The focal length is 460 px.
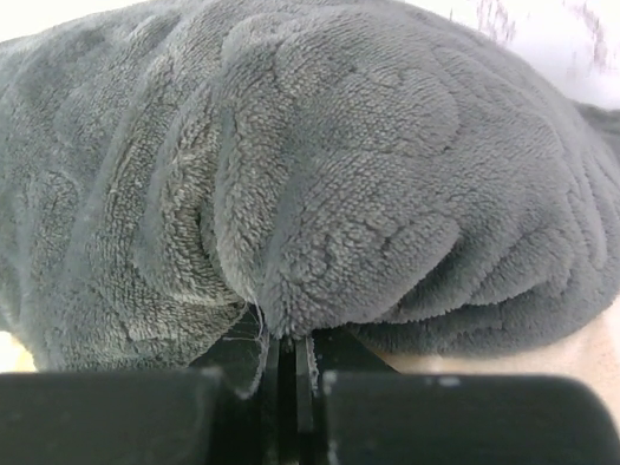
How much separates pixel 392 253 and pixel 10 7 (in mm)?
635

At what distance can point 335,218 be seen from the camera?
0.316ft

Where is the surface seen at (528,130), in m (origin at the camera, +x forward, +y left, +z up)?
(0.110, -0.052, 0.024)

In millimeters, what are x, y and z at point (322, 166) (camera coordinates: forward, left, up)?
(101, -3, 14)

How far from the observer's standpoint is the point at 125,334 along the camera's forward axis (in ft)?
0.40

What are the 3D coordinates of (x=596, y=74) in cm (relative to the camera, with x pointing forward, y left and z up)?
(32.2, -20.0, 11.0)

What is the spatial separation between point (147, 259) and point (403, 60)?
7.9 centimetres

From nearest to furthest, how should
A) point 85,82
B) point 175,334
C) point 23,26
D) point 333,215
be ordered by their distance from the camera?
point 333,215, point 175,334, point 85,82, point 23,26

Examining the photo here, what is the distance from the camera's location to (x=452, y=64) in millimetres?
111

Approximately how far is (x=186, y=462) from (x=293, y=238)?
68 millimetres

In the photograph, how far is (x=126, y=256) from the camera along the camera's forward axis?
118 millimetres

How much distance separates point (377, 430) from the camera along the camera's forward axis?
32mm

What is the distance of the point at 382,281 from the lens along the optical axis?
0.10m

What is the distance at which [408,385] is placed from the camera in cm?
3.5

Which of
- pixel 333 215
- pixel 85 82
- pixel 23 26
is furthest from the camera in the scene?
pixel 23 26

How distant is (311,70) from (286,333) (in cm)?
5.9

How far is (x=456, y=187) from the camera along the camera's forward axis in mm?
100

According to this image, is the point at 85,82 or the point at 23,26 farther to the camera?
the point at 23,26

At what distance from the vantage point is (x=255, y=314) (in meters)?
0.11

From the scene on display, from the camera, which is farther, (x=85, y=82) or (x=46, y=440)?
(x=85, y=82)

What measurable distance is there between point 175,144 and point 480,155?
71mm

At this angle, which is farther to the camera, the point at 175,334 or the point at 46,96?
the point at 46,96

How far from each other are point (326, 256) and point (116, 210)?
0.197 ft
